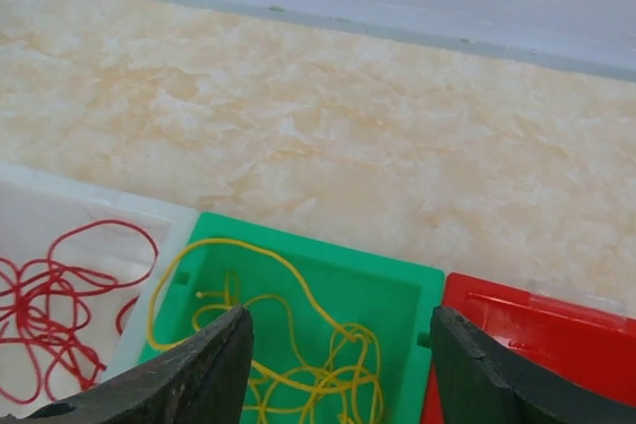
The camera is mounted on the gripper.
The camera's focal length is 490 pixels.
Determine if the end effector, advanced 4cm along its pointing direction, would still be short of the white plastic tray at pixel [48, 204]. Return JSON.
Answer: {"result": true}
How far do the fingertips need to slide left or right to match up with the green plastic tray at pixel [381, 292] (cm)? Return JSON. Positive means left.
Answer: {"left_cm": -1.6}
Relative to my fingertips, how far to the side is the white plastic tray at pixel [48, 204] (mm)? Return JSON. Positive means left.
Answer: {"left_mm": 147}
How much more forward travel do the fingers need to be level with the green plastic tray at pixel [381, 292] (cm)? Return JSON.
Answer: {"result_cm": 5.4}
